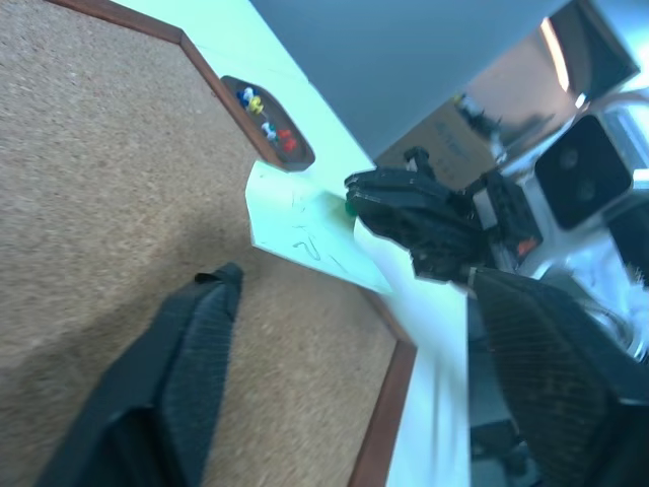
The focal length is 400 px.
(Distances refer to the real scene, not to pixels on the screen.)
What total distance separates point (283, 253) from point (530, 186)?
0.135m

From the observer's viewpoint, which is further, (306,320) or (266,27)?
(266,27)

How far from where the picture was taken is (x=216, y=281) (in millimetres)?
93

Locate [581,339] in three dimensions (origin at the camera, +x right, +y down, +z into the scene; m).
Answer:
(0.044, 0.016, 0.069)

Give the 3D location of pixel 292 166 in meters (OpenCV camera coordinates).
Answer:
(-0.028, -0.067, 0.331)

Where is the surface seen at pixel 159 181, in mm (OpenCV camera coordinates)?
(-74, -29, 175)

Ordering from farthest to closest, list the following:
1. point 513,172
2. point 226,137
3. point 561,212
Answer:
point 226,137, point 513,172, point 561,212

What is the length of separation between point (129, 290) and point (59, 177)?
47 millimetres

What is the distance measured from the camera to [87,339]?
11.2 cm

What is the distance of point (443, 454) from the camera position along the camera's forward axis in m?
0.257

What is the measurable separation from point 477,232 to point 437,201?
0.030 metres

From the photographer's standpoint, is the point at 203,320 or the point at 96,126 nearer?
the point at 203,320

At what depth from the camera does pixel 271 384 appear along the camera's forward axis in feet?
0.516

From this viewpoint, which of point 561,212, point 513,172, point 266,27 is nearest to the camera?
point 561,212

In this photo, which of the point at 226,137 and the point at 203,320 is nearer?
the point at 203,320

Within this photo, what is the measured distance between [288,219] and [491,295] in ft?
0.253

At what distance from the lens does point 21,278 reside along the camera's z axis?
107 mm

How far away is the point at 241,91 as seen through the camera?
32.2 cm

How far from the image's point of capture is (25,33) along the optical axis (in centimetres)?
16.2

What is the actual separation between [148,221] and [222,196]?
0.058 m

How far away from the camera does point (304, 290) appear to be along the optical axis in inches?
8.57

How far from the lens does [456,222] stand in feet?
0.591

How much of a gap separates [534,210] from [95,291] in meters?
0.188
